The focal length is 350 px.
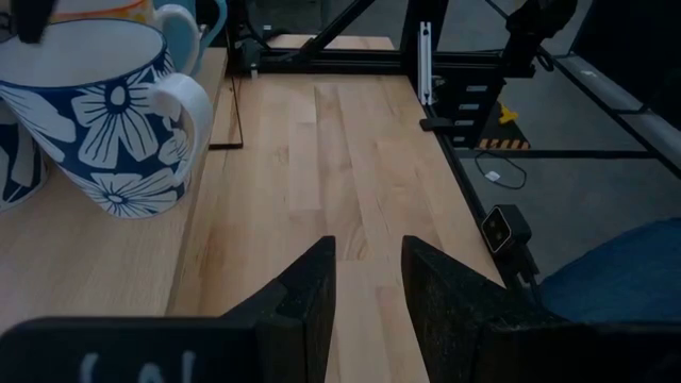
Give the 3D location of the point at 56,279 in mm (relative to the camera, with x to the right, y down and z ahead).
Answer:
(-170, 51, 202)

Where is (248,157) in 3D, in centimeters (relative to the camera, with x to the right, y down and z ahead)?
(-14.0, -5.4, 51.0)

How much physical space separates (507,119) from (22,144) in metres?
2.345

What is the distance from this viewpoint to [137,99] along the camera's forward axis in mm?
183

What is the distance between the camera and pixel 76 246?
0.219 meters

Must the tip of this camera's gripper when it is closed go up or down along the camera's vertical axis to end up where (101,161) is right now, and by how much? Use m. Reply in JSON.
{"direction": "up", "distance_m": 0.038}

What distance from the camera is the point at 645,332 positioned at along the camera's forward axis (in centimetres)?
3.5

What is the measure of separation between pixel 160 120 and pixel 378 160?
367 mm

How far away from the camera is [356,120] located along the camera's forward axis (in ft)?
1.962

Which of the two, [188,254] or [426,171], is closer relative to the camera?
[188,254]

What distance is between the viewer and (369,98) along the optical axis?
65.1 cm

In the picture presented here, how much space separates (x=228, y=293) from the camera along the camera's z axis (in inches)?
14.27

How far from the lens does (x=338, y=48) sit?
2.478 feet

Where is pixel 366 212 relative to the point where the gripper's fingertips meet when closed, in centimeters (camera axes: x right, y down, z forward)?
(2.1, 0.5, 34.6)

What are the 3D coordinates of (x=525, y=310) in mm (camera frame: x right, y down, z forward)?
(33, 21, 62)

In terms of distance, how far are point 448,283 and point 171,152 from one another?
0.663 ft

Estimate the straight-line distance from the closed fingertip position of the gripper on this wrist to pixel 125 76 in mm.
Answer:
158

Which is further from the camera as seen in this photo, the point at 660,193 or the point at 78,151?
the point at 660,193

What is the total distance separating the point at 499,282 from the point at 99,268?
0.388 m

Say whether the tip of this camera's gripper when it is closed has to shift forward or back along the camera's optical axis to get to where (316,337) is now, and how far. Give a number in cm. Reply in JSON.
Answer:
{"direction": "back", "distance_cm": 3.8}

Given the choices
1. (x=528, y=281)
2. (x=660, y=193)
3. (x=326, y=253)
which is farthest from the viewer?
(x=660, y=193)

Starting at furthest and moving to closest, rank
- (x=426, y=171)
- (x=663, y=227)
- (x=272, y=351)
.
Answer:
1. (x=663, y=227)
2. (x=426, y=171)
3. (x=272, y=351)

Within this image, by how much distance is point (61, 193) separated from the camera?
9.80 inches

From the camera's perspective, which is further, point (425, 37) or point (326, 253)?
point (425, 37)

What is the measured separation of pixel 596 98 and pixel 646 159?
0.674m

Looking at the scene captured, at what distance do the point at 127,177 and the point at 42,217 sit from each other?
7.7cm

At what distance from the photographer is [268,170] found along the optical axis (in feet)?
1.619
